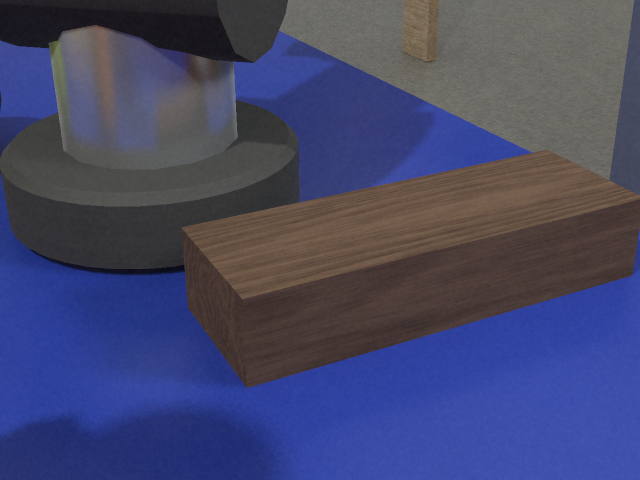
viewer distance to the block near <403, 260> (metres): 0.312
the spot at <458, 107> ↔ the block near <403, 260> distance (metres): 2.695
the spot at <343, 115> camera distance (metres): 0.542
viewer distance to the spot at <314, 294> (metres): 0.301
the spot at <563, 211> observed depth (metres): 0.343
